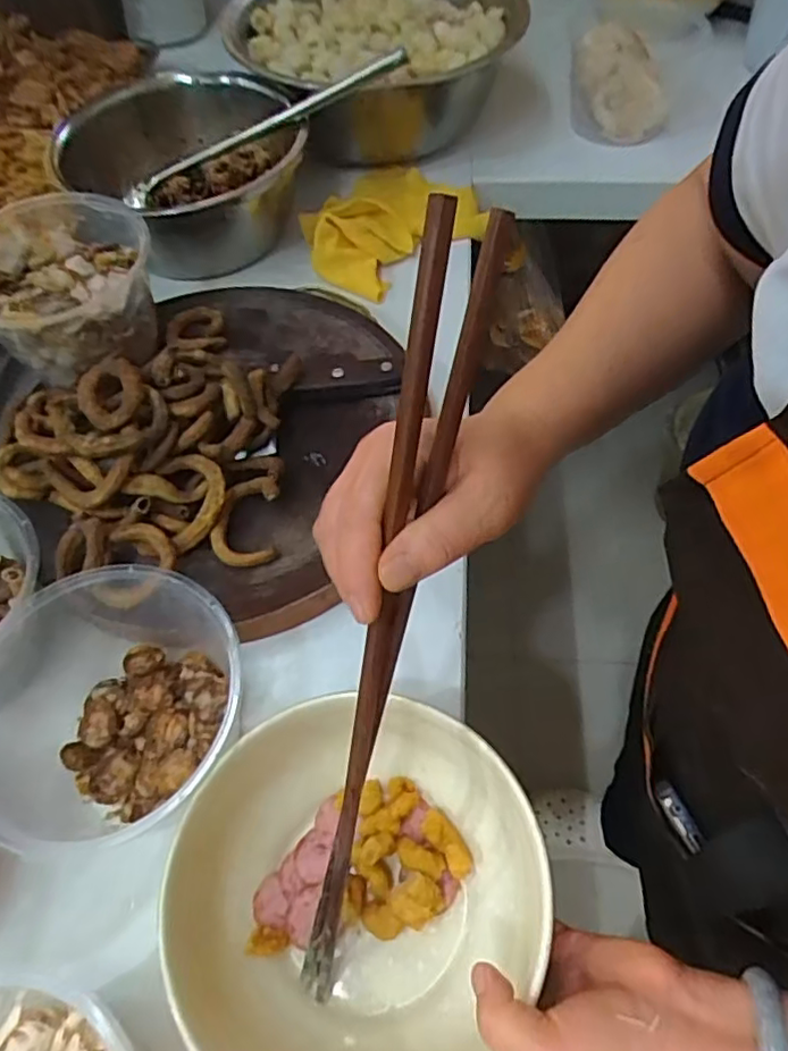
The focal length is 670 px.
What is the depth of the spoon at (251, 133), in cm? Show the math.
Edge pixels: (126, 204), (405, 50)
Real size across the view ≈ 34.1 cm
Size in the image = sqrt((405 - 126)^2 + (204 - 50)^2) = 319 px
Distance from the camera = focal length * real size / size in the image = 670 * 34.1 / 319 = 71.6 cm
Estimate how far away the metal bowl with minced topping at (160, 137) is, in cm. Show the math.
Edge pixels: (51, 158), (303, 158)
Real size across the view ≈ 27.9 cm
Size in the image = 303 - 51 = 252 px
Distance from the camera = focal length * real size / size in the image = 670 * 27.9 / 252 = 74.2 cm
